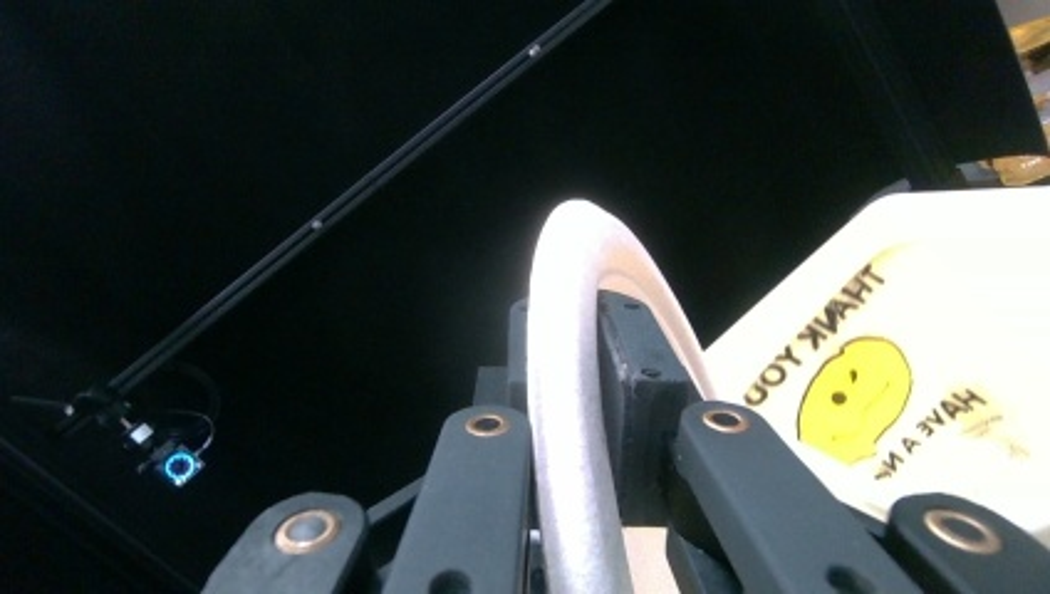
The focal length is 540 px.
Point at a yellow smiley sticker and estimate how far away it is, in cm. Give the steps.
Pixel: (858, 389)
Endpoints: (816, 376), (898, 417)
Size in pixels = sqrt((898 - 816)**2 + (417 - 376)**2) = 92 px
Actual size ~ 5.7 cm
Depth = focal length * actual size / size in pixels = 540 * 5.7 / 92 = 33.5 cm
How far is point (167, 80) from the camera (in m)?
1.084
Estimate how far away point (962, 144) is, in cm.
141.2
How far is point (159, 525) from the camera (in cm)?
119.3
